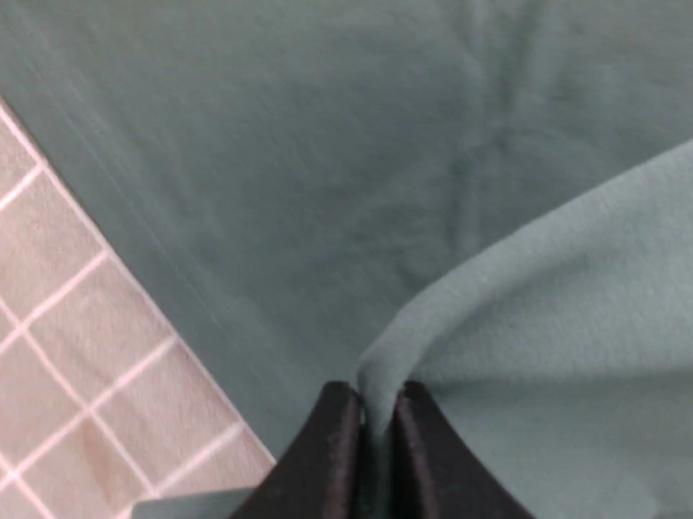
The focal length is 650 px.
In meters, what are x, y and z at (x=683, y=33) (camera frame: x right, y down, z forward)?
(0.098, -0.066, 0.190)

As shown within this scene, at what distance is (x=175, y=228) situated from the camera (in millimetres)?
234

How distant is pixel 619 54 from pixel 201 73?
0.134 meters

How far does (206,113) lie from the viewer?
0.226 metres

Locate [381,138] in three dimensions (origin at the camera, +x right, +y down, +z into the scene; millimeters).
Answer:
(11, -40, 214)

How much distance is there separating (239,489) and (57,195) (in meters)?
0.127

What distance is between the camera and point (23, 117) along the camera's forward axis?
0.794 feet

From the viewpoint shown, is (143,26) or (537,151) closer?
(537,151)

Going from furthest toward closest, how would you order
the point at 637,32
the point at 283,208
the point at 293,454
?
the point at 283,208
the point at 637,32
the point at 293,454

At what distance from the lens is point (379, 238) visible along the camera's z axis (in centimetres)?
21.8

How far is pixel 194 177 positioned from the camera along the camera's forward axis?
0.754 ft

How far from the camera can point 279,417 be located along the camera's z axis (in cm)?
23.4

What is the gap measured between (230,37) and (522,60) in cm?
9.6

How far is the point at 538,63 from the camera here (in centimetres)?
19.9

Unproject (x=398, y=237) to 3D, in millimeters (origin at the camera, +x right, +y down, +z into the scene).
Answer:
(17, -7, 216)

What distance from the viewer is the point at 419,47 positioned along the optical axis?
20.8 cm

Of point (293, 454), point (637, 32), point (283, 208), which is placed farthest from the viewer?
point (283, 208)

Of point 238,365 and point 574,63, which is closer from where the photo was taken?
point 574,63

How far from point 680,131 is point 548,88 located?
40 mm

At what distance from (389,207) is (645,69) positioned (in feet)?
0.286

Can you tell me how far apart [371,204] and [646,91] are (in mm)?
90

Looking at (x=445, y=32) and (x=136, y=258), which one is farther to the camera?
(x=136, y=258)

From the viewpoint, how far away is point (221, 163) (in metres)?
0.227
